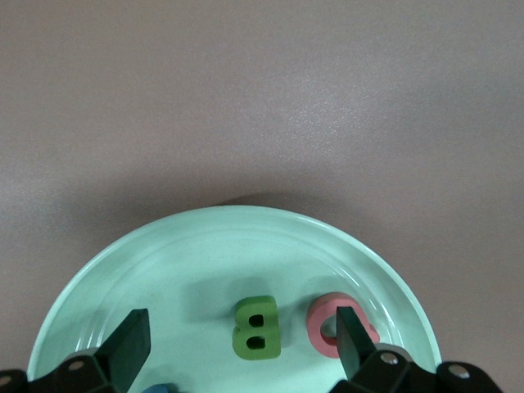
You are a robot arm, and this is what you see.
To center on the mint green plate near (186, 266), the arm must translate left.
